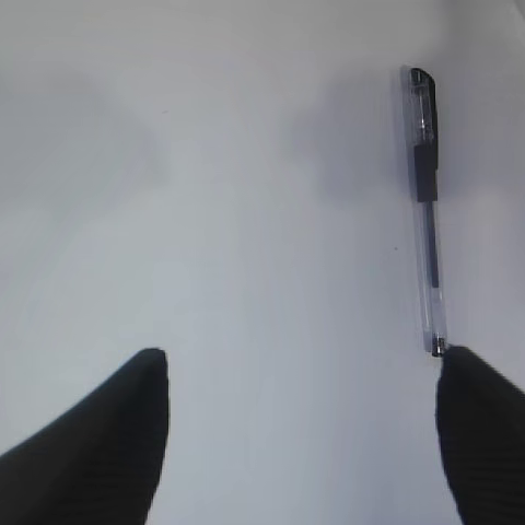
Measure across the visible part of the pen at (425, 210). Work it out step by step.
Real size: about 15.1 cm
Endpoints: (417, 68), (435, 355)
Apparent size = sqrt((435 - 417)^2 + (355 - 68)^2) = 288 px
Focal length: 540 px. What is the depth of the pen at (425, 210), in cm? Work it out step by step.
Distance from the camera = focal length * real size / apparent size = 540 * 15.1 / 288 = 28.3 cm
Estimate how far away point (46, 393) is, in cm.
27.2
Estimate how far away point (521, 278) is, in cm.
29.5
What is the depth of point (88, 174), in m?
0.268
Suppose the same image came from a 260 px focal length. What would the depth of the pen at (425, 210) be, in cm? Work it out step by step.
Distance from the camera = focal length * real size / apparent size = 260 * 15.1 / 288 = 13.6 cm
